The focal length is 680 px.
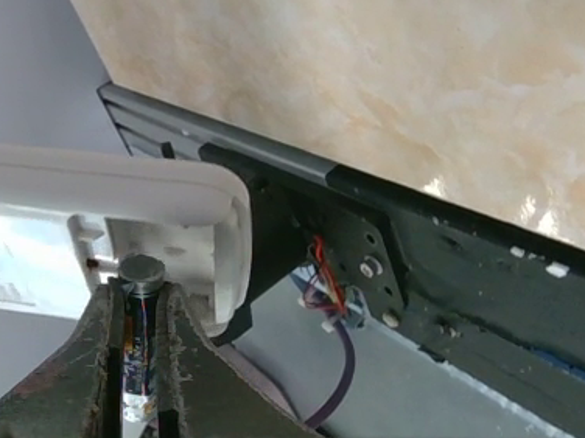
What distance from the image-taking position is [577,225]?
27.8cm

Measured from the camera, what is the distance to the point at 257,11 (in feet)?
1.157

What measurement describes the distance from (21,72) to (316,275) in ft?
1.176

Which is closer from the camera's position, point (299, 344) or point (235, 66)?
point (235, 66)

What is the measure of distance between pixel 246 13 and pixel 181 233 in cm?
25.7

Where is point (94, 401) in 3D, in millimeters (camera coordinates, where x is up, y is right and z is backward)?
(-22, -24, -80)

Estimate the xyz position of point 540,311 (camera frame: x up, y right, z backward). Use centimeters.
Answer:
(-4.1, 10.8, -32.6)

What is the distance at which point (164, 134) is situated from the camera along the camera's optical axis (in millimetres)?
581

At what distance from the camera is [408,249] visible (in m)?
0.384

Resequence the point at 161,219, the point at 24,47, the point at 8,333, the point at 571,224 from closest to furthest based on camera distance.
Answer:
the point at 161,219 → the point at 571,224 → the point at 24,47 → the point at 8,333

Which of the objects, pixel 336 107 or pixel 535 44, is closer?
pixel 535 44

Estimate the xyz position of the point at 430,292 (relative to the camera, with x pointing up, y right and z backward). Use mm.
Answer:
(-40, 72, -387)

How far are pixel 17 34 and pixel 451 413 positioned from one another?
1.609ft

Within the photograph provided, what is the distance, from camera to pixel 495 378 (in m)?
0.385

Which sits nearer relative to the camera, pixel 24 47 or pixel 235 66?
pixel 235 66

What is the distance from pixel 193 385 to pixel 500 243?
25.3 cm

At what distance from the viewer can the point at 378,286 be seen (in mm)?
421

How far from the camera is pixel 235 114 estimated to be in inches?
17.82

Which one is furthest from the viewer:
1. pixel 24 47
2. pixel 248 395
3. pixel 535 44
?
pixel 24 47

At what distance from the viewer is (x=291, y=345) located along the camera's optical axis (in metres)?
0.673

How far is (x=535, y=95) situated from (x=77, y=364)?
0.675 ft

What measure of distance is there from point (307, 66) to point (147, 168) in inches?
9.18

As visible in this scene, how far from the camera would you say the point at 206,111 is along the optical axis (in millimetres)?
492
